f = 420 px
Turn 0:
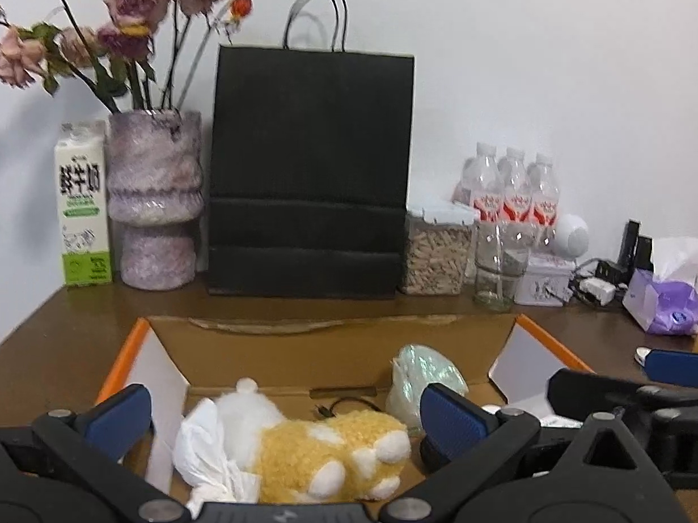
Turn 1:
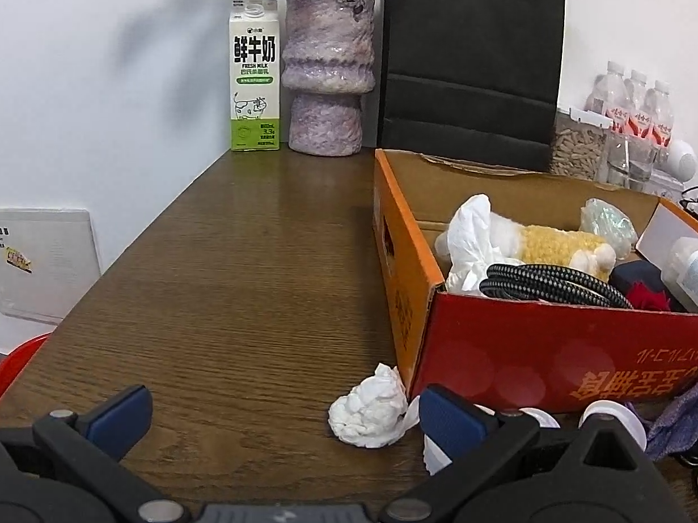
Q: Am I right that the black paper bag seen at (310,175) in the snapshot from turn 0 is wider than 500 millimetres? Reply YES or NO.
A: NO.
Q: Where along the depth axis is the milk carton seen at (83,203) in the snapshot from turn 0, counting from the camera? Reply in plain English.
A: The camera is 533 millimetres from the milk carton seen at (83,203) in the snapshot from turn 0.
